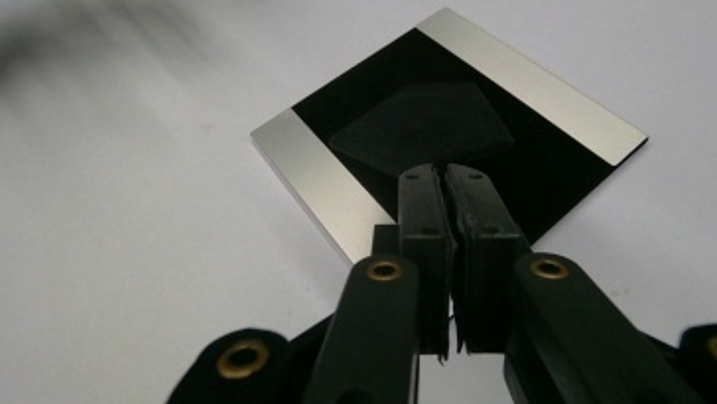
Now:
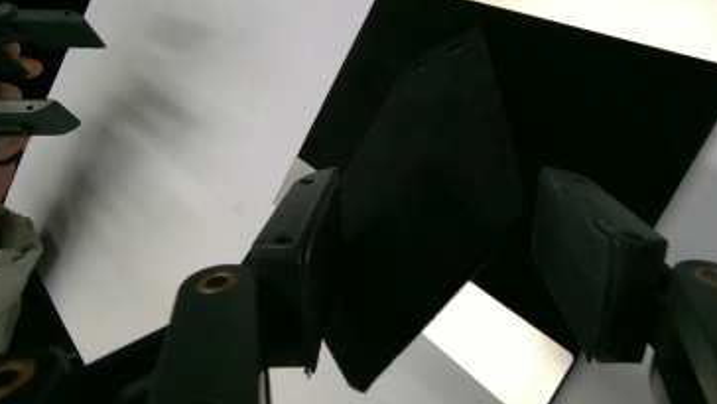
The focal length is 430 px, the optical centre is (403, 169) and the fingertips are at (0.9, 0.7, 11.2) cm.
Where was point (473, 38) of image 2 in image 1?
[471, 87]
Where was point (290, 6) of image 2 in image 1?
[330, 9]
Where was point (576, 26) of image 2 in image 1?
[532, 109]
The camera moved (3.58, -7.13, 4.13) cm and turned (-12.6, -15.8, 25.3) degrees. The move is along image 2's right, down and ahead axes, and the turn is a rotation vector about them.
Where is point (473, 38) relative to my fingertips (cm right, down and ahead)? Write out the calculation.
Match in image 1: (471, 87)
Lens distortion: small
With the camera's turn undone = (471, 87) rotated by (12.6, 15.8, -25.3) degrees = (536, -79)
Shift in y = -79 - 38 = -117 px
Pixels from centre = -79 - 169 = -248 px
Depth = (focal length * move down - pixels from centre * move ahead) / shift = (430 * (-7.13) - (-248) * 4.13) / (-117) = (-3065.9 - (-1024.24)) / (-117) = -2041.66 / (-117) = 17.5 cm
Right of the camera = (x - centre x) * depth / focal length = (473 - 403) * 17.5 / 430 = 2.8 cm
Down from the camera = (y - centre y) * depth / focal length = (38 - 169) * 17.5 / 430 = -5.3 cm
From the fingertips = (right, down, depth) - fingertips = (2.8, -5.3, 17.5) - (0.9, 0.7, 11.2) = (1.9, -6.0, 6.3) cm
Is that point where the fingertips would close? no
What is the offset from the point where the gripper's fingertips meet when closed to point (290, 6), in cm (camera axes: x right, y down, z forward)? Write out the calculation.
Match in image 1: (330, 9)
Lens distortion: small
With the camera's turn undone = (330, 9) rotated by (12.6, 15.8, -25.3) degrees = (357, -74)
Shift in y = -74 - 6 = -80 px
Pixels from centre = -74 - 169 = -243 px
Depth = (focal length * move down - pixels from centre * move ahead) / shift = (430 * (-7.13) - (-243) * 4.13) / (-80) = (-3065.9 - (-1003.59)) / (-80) = -2062.31 / (-80) = 25.8 cm
Right of the camera = (x - centre x) * depth / focal length = (290 - 403) * 25.8 / 430 = -6.8 cm
Down from the camera = (y - centre y) * depth / focal length = (6 - 169) * 25.8 / 430 = -9.8 cm
From the fingertips = (right, down, depth) - fingertips = (-6.8, -9.8, 25.8) - (0.9, 0.7, 11.2) = (-7.7, -10.5, 14.6) cm
Is that point where the fingertips would close? no
